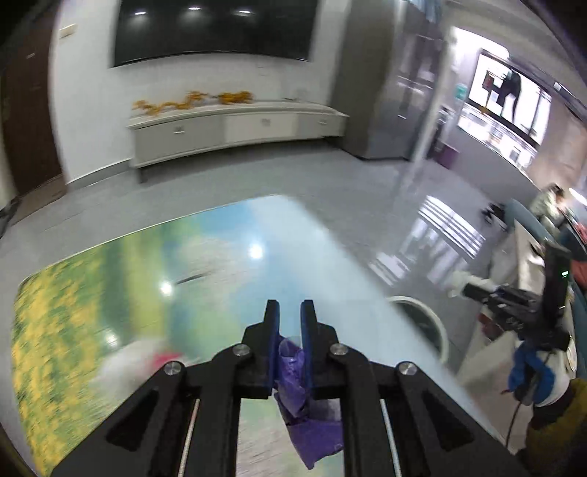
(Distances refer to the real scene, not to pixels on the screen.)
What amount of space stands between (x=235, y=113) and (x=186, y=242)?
1.36 meters

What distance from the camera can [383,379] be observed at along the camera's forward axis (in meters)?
0.06

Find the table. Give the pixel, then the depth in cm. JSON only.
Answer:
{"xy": [110, 279], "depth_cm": 23.7}

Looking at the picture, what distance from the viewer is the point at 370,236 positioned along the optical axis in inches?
46.08

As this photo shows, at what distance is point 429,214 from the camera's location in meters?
1.52

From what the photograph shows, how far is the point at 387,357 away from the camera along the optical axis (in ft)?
0.75

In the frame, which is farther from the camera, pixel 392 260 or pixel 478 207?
pixel 478 207

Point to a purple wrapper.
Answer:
(294, 382)

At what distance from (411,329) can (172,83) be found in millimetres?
1774

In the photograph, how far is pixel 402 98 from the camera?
5.299 feet

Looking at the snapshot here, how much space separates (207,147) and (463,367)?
1885mm

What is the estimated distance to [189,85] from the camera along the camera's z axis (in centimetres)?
117.0

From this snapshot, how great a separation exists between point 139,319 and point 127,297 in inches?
1.58

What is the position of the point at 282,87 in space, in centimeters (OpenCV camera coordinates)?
(-6.6, -139.3, 159.8)

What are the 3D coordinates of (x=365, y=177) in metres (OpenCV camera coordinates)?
(0.621, -0.577, 1.717)

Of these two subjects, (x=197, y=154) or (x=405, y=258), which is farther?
(x=197, y=154)

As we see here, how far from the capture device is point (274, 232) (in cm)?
35.0

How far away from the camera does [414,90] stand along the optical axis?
1605 mm
